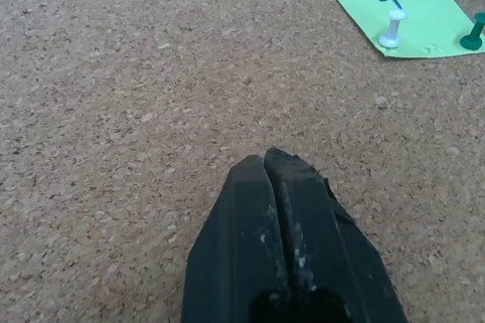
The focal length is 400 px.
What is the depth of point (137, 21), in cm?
15.6
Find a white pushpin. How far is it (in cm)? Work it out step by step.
Pixel: (390, 39)
Edge pixels: (387, 47), (398, 9)
Span in the image = √((398 - 387)² + (47 - 9)²) = 40 px
True span ≈ 1.5 cm
Distance = focal length × true span / span in the image = 400 × 1.5 / 40 = 15.0 cm
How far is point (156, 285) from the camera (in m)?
0.090
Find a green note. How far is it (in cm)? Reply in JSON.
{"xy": [436, 24], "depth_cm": 16.4}
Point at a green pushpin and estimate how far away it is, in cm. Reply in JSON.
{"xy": [471, 40], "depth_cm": 15.3}
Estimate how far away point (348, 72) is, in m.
0.140
